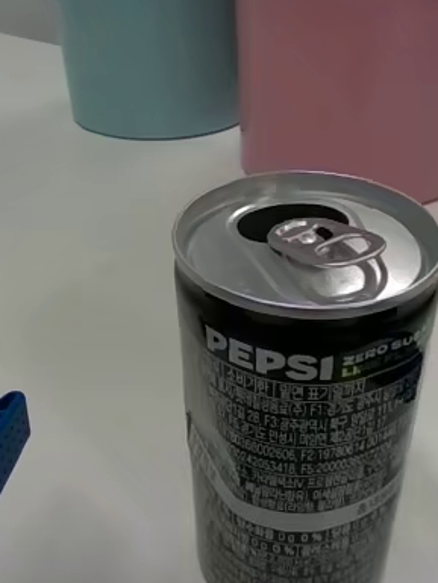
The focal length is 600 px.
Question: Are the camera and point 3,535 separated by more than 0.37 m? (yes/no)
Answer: No.

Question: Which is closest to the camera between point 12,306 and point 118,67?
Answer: point 12,306

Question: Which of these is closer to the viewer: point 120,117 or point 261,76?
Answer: point 261,76

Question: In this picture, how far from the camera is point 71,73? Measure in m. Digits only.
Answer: 0.436

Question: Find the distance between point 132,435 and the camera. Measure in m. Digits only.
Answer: 0.208

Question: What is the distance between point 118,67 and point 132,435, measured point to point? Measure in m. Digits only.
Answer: 0.285

